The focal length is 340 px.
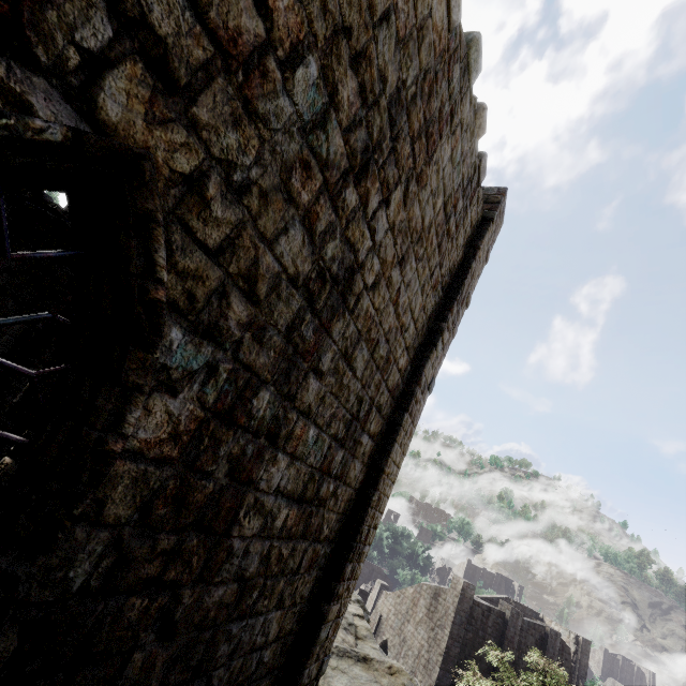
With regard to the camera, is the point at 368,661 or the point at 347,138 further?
the point at 368,661

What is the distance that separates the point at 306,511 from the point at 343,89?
5.09m

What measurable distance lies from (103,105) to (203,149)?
586 mm

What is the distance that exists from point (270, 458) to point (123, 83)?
3.32 m

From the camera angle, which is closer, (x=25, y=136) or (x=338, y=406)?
(x=25, y=136)

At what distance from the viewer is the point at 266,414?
11.6 ft

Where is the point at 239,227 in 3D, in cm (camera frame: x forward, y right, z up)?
(264, -80, 89)

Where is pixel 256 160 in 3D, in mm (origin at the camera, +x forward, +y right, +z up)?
(2596, -653, 1383)

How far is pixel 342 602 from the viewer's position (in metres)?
6.51

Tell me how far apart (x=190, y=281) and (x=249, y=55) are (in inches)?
61.5

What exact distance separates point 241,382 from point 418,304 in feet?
15.1

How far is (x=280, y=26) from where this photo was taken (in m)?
2.43

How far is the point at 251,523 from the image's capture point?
12.4ft

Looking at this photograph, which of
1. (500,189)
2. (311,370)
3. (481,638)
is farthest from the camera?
(481,638)

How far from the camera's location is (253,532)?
3.87m

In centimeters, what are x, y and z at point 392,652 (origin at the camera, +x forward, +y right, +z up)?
(3014, 438, -2717)

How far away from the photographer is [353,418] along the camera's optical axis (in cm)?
551

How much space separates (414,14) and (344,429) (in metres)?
5.29

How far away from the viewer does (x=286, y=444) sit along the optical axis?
13.1 ft

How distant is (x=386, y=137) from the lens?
162 inches

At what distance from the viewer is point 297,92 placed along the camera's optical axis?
9.00 ft

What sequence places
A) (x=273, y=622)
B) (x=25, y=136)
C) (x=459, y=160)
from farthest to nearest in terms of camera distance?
1. (x=459, y=160)
2. (x=273, y=622)
3. (x=25, y=136)

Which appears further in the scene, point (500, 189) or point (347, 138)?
point (500, 189)
